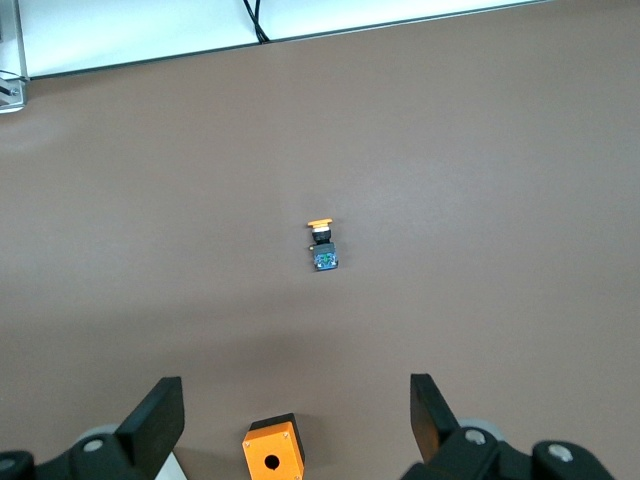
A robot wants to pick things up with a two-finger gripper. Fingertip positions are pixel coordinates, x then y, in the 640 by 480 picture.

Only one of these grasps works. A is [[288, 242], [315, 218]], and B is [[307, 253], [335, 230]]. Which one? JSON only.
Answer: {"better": "B", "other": "slips"}

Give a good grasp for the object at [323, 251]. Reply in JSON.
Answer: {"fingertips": [[306, 248], [340, 242]]}

